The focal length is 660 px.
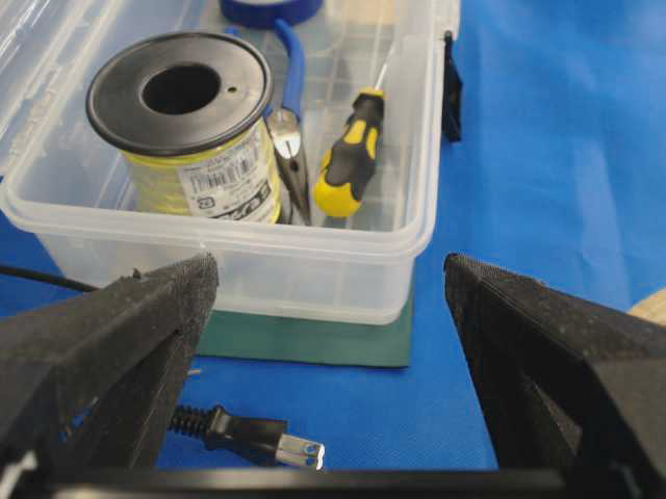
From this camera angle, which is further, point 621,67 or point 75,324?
point 621,67

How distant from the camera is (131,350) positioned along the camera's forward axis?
114 millimetres

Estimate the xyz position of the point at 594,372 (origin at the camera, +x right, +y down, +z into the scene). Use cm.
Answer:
(3.7, 1.7, 8.9)

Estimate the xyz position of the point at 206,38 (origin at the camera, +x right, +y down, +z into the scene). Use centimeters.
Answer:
(-5.3, -9.6, 30.6)

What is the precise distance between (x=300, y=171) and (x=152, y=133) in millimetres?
110

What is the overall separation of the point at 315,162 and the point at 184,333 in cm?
24.3

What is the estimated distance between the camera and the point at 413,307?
32.1cm

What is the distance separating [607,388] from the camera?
0.088m

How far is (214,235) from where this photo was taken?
26.4 centimetres

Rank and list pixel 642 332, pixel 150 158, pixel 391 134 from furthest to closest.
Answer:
pixel 391 134 → pixel 150 158 → pixel 642 332

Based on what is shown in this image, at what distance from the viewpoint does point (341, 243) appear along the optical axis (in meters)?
0.251

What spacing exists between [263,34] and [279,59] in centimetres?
2.8

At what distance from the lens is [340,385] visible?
0.299m

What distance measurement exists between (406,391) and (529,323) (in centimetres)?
19.3

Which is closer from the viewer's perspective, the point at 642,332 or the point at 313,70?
the point at 642,332

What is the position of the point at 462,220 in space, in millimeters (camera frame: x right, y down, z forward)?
(75, -13, 352)

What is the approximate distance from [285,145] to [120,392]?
25.5 cm

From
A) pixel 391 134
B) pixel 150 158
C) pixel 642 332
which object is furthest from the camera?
pixel 391 134

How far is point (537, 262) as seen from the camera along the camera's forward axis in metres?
0.335

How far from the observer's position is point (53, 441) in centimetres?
9.0

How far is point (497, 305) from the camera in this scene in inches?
4.93

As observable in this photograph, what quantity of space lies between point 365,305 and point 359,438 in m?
0.058

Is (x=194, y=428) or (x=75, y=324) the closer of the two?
(x=75, y=324)
